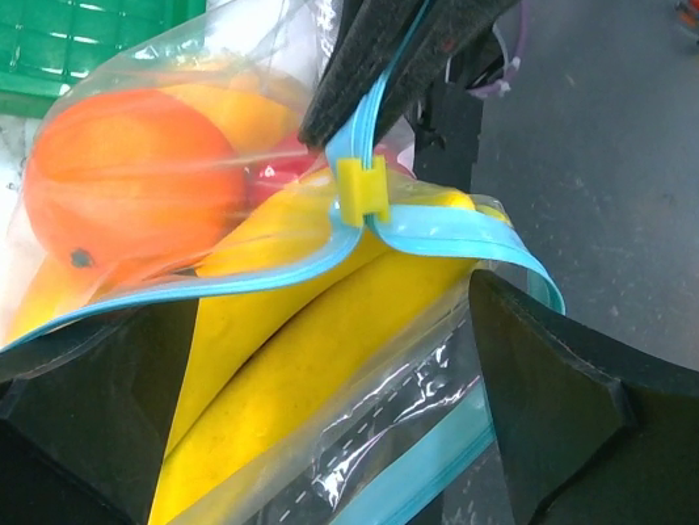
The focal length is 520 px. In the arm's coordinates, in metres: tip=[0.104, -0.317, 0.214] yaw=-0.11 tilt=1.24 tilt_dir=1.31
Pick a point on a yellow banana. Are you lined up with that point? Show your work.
Yellow banana: at (289, 379)
Where the gripper would land if lowered straight down: (332, 281)
Offset right in the picture ≈ -0.010 m
Offset up in the picture ≈ -0.027 m
Picture right, in the arm's axes = (cos(yaw), sin(yaw)) = (cos(-0.11), sin(-0.11)) = (0.994, -0.110)
Picture up, in the arm's axes = (-sin(yaw), cos(yaw)) = (0.110, 0.994)
Move = offset right × picture right + offset up × picture up = -0.010 × (0.994, -0.110) + (-0.027) × (0.110, 0.994) = (-0.013, -0.026) m
Target = tip + move = (0.104, -0.317) + (-0.013, -0.026) = (0.091, -0.343) m
Distance to move = √((-0.013)² + (-0.026)²) = 0.029 m
Lined up (within 0.02 m)? 0.029 ≥ 0.02, so no
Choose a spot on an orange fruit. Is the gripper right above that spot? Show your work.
Orange fruit: at (93, 169)
Where the gripper would land if lowered straight down: (332, 281)
Offset right in the picture ≈ -0.069 m
Offset up in the picture ≈ 0.035 m
Picture right, in the arm's axes = (cos(yaw), sin(yaw)) = (cos(-0.11), sin(-0.11)) = (0.994, -0.110)
Picture up, in the arm's axes = (-sin(yaw), cos(yaw)) = (0.110, 0.994)
Move = offset right × picture right + offset up × picture up = -0.069 × (0.994, -0.110) + 0.035 × (0.110, 0.994) = (-0.065, 0.042) m
Target = tip + move = (0.104, -0.317) + (-0.065, 0.042) = (0.039, -0.275) m
Distance to move = √((-0.065)² + 0.042²) = 0.077 m
Lined up (within 0.02 m)? 0.077 ≥ 0.02, so no
